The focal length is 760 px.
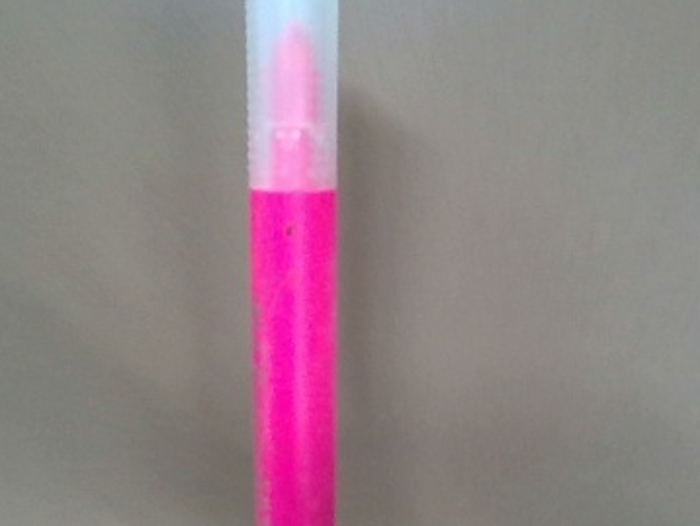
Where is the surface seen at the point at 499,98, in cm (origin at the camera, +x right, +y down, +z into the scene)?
(3.2, -3.5, 16.5)

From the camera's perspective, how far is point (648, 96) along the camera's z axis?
0.532 ft

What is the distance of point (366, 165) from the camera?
0.169 metres

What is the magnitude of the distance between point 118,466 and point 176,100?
8.9 centimetres

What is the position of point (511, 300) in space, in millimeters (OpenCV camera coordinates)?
(36, 8, 170)

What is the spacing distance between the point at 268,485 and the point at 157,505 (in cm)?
6.0

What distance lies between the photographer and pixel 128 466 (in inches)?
7.21

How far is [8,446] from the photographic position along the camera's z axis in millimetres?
186

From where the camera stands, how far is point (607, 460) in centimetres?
17.1

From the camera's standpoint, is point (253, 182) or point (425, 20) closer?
point (253, 182)

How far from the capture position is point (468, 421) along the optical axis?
0.173 meters

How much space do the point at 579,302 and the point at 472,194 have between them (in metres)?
0.034

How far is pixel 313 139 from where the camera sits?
130 mm

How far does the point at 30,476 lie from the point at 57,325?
0.132 ft

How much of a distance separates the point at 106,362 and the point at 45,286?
2.3cm

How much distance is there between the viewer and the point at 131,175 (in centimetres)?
17.5

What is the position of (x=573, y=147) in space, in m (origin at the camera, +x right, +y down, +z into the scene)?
(0.048, -0.024, 0.165)

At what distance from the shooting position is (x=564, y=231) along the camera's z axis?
0.167 meters

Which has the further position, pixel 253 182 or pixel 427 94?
pixel 427 94
